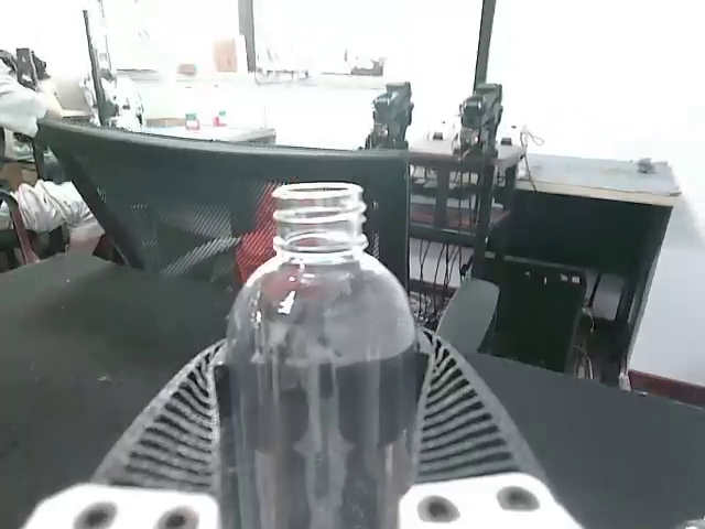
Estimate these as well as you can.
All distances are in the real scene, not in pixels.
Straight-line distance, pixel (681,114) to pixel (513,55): 0.59 m.
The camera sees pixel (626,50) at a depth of 1.67 m.
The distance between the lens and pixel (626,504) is 0.32 m.
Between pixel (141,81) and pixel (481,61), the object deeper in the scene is pixel (141,81).
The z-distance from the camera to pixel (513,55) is 1.83 m.
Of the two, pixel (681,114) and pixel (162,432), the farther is pixel (681,114).
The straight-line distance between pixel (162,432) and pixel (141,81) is 2.87 m.
